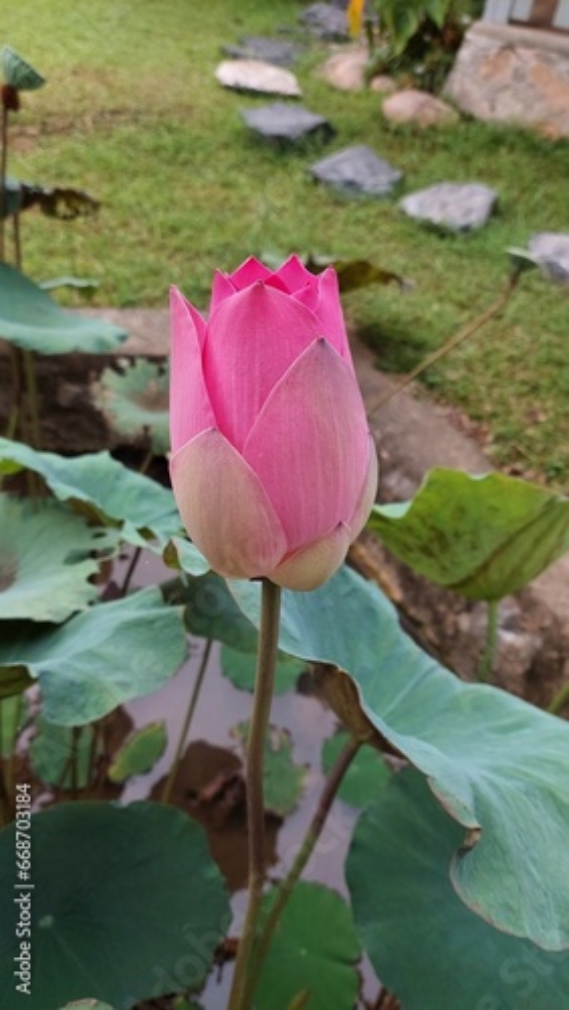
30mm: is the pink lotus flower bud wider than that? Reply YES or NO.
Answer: YES
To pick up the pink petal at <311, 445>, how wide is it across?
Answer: 41mm
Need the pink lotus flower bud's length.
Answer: 109mm
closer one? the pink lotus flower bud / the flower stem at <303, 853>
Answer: the pink lotus flower bud
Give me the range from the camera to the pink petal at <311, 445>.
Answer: 528mm
